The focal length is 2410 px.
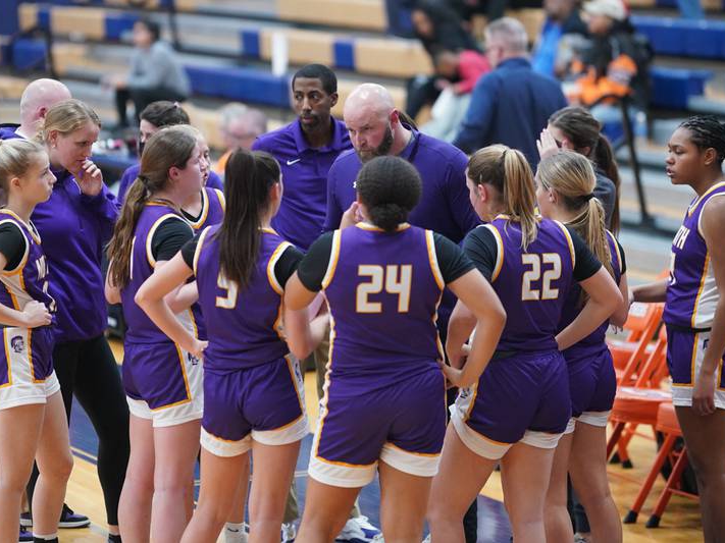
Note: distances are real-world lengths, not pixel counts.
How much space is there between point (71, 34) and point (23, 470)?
987 inches

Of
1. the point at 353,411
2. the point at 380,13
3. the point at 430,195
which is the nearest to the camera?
the point at 353,411

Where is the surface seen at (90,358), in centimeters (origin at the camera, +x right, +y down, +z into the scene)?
(-104, 33, 921)

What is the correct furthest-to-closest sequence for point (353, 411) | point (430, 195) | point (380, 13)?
point (380, 13) → point (430, 195) → point (353, 411)

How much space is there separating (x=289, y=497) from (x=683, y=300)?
1.95 meters

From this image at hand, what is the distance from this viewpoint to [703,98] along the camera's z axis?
1936 centimetres

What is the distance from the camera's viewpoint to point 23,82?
105 ft

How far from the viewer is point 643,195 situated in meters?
17.4

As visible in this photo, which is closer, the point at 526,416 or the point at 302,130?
the point at 526,416

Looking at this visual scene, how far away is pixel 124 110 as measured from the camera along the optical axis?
84.8ft

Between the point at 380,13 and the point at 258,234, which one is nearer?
the point at 258,234

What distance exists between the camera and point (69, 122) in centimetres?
866

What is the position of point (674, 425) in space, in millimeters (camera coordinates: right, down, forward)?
(1319, 651, 10188)

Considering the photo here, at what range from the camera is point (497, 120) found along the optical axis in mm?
14500

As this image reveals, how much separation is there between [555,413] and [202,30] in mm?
23488

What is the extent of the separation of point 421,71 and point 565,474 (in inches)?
631

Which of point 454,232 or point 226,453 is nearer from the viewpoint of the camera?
point 226,453

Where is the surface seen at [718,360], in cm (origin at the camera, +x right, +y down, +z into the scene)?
(125, 31, 844)

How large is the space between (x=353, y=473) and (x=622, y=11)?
456 inches

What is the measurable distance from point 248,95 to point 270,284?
65.7ft

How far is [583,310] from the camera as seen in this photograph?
7.73 m

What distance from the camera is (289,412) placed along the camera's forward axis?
712cm

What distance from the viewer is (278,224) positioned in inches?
405
